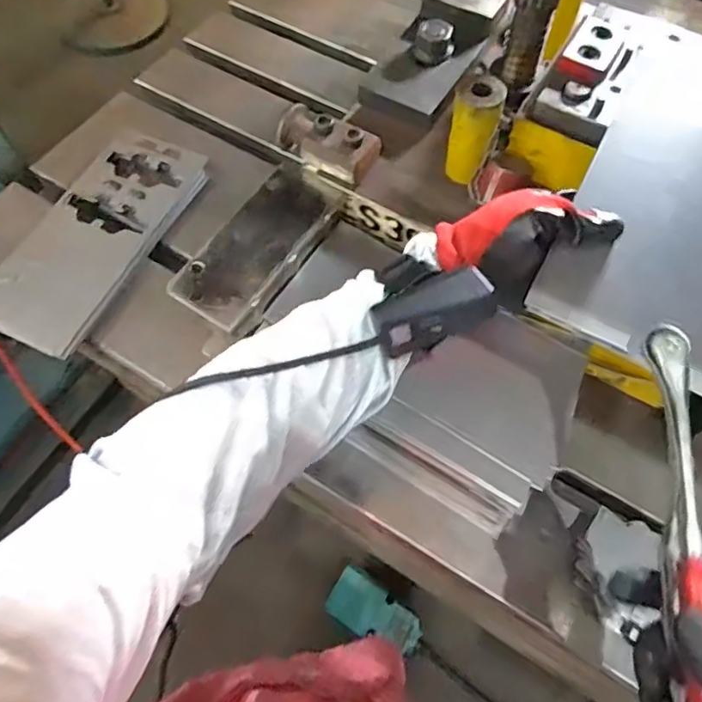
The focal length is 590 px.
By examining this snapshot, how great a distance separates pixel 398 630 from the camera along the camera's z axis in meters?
1.233

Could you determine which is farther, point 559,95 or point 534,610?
point 534,610

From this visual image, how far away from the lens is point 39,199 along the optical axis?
2.290 ft

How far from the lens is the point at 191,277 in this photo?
497 mm

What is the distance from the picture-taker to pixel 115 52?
90.01 inches

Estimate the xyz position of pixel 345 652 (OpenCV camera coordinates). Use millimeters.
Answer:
(-3, 374, 796)

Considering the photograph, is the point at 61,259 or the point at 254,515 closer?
the point at 254,515

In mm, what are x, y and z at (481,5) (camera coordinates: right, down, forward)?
(133, -351, 557)

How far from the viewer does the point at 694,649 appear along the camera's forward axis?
0.897 ft

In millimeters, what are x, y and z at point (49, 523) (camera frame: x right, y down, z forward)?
(-138, 78, 295)

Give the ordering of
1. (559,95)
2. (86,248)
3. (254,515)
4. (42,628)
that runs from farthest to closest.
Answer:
1. (86,248)
2. (559,95)
3. (254,515)
4. (42,628)

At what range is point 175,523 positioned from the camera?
317mm

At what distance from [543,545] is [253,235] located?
1.204 feet

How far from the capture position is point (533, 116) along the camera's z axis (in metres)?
0.470

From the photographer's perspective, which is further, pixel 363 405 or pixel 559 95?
pixel 559 95

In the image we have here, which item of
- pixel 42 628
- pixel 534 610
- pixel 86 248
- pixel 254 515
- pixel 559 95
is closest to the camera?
pixel 42 628

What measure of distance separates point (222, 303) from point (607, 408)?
36.8 centimetres

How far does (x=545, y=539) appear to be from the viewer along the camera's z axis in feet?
1.716

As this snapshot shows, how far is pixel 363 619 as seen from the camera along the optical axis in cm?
124.2

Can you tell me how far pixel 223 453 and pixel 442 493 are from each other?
25.8 centimetres

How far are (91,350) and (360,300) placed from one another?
1.253 ft

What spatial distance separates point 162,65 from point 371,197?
21.07 inches

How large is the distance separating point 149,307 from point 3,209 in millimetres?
211
